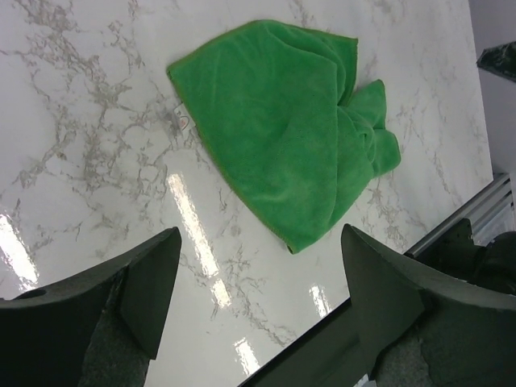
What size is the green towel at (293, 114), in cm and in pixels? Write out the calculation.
Physical size ≈ 24.2 cm
Endpoints: (241, 26), (349, 207)
Apparent size = sqrt((349 - 241)^2 + (207 - 26)^2) = 211 px
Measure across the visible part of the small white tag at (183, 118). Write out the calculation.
Physical size ≈ 2.4 cm
Endpoints: (177, 107), (189, 129)
Apparent size = sqrt((189 - 177)^2 + (129 - 107)^2) = 25 px
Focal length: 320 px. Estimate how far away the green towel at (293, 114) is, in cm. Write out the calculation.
Depth = focal length * physical size / apparent size = 320 * 24.2 / 211 = 36.7 cm
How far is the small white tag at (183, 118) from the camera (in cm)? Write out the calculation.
Depth = focal length * physical size / apparent size = 320 * 2.4 / 25 = 30.7 cm
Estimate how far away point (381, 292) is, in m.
0.099
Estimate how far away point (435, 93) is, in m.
0.538
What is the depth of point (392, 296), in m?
0.091
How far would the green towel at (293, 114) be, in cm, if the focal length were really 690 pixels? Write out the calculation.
Depth = focal length * physical size / apparent size = 690 * 24.2 / 211 = 79.1 cm
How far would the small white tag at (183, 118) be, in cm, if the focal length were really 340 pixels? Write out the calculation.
Depth = focal length * physical size / apparent size = 340 * 2.4 / 25 = 32.6 cm
